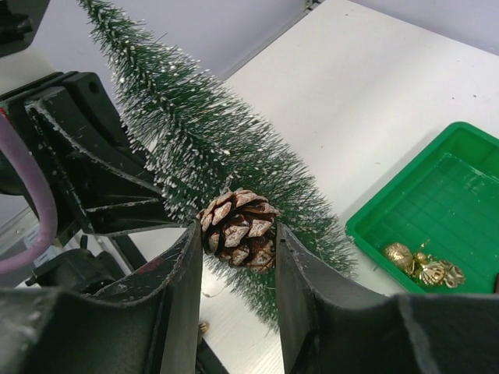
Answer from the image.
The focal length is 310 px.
(1) With a gradient filter shading the lower part of the frame, which of the brown pine cone or the tree receives heavier shading?
Solution: the brown pine cone
(2) Cropping in from just one edge, from which edge, bottom or top, would the brown pine cone survive longer than the tree?
Solution: top
(3) With 12 o'clock as straight ahead, which is closer to the direction of the tray located at column 442, row 199 for a viewer at the camera looking where it looks: 3 o'clock or 9 o'clock?
Solution: 3 o'clock
